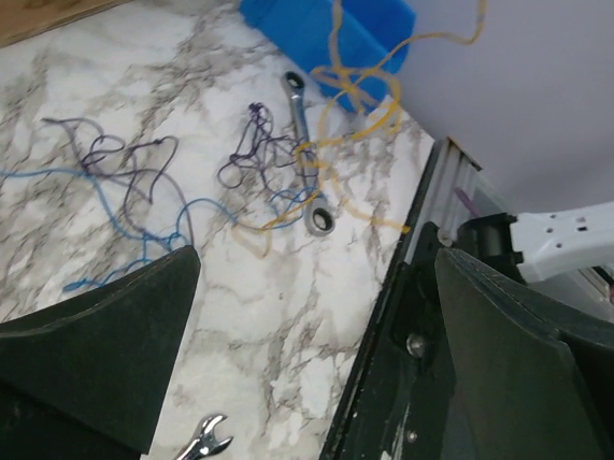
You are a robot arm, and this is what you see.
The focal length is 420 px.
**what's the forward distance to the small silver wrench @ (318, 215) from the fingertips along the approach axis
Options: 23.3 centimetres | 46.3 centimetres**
23.3 centimetres

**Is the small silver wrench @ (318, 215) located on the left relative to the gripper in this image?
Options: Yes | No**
Yes

